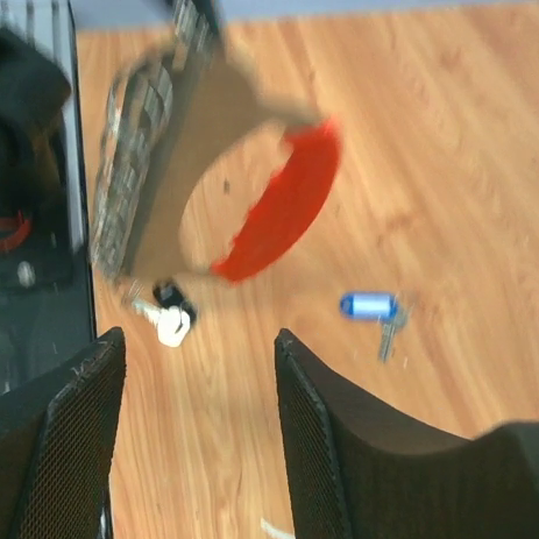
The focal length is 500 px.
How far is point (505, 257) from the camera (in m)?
0.450
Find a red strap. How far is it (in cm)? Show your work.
Location: (283, 214)
Opposite edges: (264, 193), (314, 221)
Size in the image = sqrt((314 - 264)^2 + (221 - 193)^2) = 57 px
Actual size: about 2.5 cm
Depth = focal length * actual size / size in the image = 500 * 2.5 / 57 = 21.9 cm
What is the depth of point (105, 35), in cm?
58.6
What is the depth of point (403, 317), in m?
0.414
